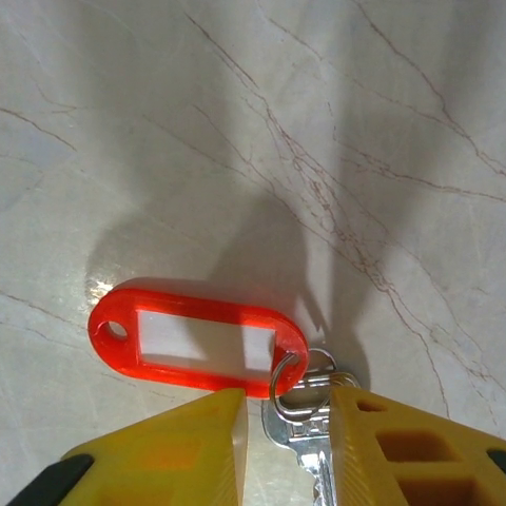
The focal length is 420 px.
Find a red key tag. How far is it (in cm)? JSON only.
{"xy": [155, 336], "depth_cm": 9.4}
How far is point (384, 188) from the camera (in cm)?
8.5
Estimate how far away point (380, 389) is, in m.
0.099
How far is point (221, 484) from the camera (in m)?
0.063
